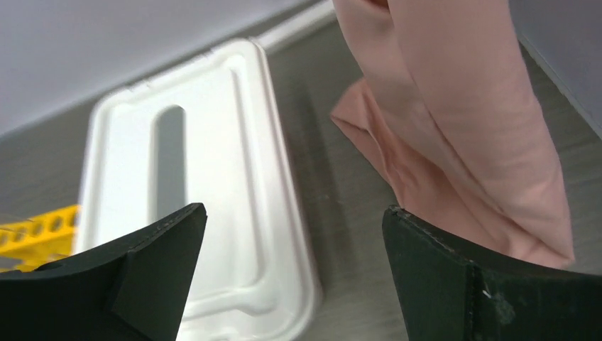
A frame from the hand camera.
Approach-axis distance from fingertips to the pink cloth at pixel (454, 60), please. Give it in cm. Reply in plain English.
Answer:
The forward offset of the pink cloth at pixel (454, 60) from the gripper's fingertips along the gripper's pointing direction is 6.6 centimetres.
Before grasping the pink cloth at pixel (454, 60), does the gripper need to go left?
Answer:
No.
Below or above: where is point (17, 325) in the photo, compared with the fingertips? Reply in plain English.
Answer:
Point (17, 325) appears below the fingertips in the photo.
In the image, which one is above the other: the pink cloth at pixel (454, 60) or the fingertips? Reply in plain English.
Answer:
In the image, the pink cloth at pixel (454, 60) is above the fingertips.
